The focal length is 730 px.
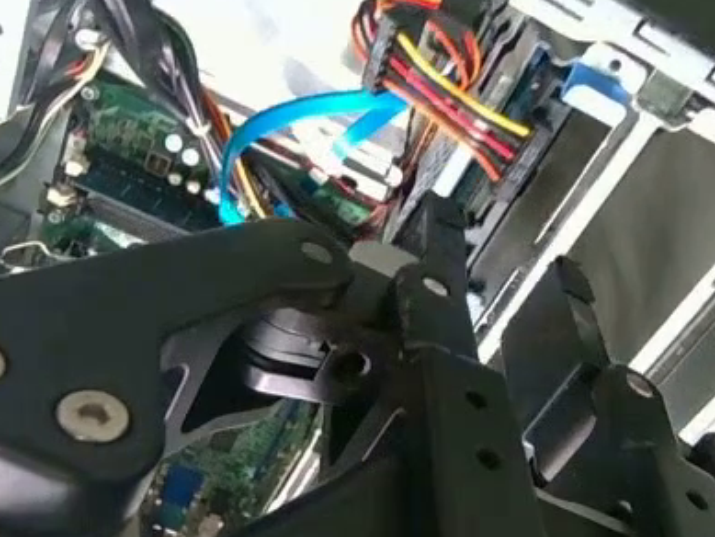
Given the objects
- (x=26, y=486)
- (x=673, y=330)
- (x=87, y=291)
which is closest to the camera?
(x=26, y=486)

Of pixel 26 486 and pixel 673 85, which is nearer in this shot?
pixel 26 486

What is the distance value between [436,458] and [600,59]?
0.140 meters

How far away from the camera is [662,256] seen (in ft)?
0.906

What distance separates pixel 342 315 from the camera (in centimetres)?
11.1

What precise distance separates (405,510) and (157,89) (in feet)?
0.792

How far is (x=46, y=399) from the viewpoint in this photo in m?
0.069

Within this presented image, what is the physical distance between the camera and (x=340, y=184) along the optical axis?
0.320m

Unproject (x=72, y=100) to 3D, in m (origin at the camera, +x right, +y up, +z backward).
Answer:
(-0.130, 0.077, -0.358)

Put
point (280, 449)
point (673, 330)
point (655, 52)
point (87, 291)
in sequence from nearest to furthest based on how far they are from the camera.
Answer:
point (87, 291)
point (655, 52)
point (673, 330)
point (280, 449)

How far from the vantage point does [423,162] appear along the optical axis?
0.875 feet

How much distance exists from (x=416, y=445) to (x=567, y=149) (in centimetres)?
14.1

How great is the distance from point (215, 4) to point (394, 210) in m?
0.137

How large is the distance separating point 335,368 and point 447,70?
173 millimetres

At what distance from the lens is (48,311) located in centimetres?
7.9

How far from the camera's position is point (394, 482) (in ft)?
0.263

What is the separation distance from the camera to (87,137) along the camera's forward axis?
370 mm

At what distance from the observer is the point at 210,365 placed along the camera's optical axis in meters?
0.100

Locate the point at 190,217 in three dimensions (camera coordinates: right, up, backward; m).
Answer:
(-0.078, 0.024, -0.360)

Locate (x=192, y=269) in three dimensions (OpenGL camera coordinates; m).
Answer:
(-0.021, 0.000, -0.096)

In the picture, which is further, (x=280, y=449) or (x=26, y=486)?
(x=280, y=449)

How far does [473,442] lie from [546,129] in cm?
13.0
